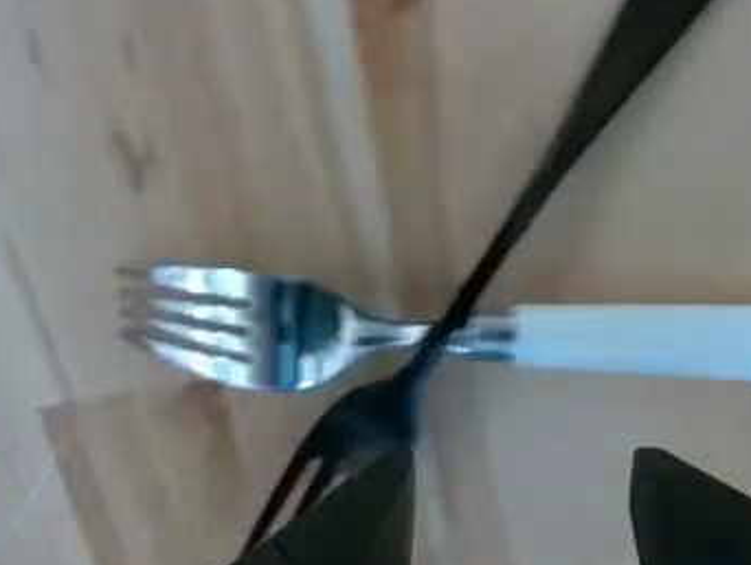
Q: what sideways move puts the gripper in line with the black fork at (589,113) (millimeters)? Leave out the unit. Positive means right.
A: 14
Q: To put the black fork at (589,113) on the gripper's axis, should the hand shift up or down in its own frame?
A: up
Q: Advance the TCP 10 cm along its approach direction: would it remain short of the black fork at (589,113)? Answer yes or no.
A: No
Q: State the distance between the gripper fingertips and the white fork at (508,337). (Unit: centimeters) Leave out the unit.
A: 4.5
